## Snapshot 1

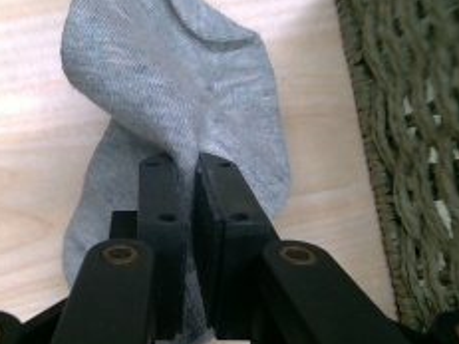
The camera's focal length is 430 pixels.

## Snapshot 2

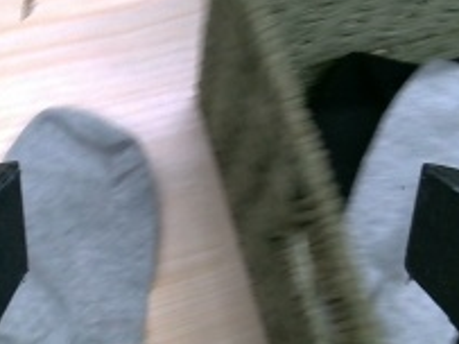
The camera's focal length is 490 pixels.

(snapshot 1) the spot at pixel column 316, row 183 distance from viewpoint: 170 mm
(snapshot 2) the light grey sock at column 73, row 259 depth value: 225 mm
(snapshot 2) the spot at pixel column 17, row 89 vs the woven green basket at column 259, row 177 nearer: the woven green basket at column 259, row 177
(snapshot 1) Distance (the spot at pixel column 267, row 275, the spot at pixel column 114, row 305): 27 mm
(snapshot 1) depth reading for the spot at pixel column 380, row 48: 157 mm
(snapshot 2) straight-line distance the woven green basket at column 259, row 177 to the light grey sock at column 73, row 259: 105 mm
